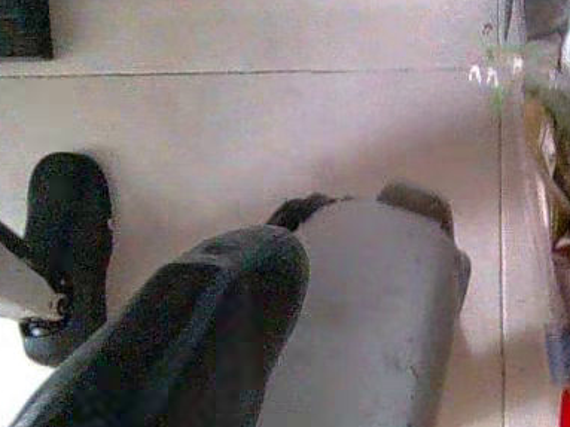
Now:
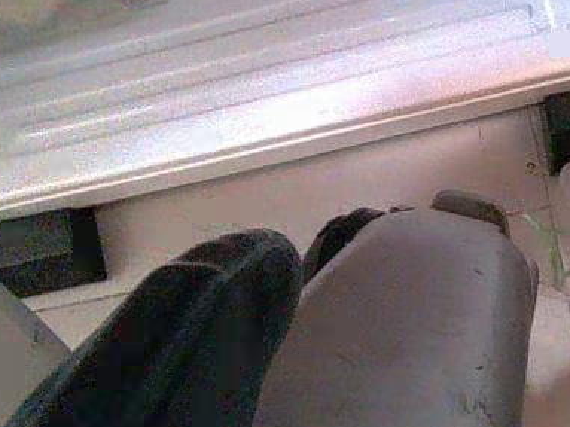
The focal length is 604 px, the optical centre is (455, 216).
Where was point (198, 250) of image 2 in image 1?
on the gripper
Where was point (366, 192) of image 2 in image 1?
[324, 22]
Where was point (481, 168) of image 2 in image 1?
[438, 20]
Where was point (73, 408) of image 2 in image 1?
on the gripper
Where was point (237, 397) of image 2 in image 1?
on the gripper
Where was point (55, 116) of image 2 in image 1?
out of view
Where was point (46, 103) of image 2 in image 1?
out of view
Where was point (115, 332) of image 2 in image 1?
on the gripper
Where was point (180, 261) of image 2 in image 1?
on the gripper
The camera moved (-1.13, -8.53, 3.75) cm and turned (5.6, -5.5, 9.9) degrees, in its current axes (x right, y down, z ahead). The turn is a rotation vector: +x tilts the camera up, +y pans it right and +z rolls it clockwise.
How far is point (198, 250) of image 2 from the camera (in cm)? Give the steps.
Same point in image 1: it moves with the camera, so can't triangulate
Depth ≈ 8.2 cm
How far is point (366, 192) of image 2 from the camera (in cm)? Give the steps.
Same point in image 1: (324, 22)
Lens distortion: small
Corrected for the turn = (324, 22) rotated by (-5.6, 5.5, -9.9) degrees = (361, 107)
Shift in y = 107 - 192 = -85 px
Pixels from centre = 107 - 216 = -109 px
Depth = (focal length * move down - pixels from centre * move ahead) / shift = (604 * (-8.53) - (-109) * 3.75) / (-85) = (-5152.12 - (-408.75)) / (-85) = -4743.37 / (-85) = 55.8 cm
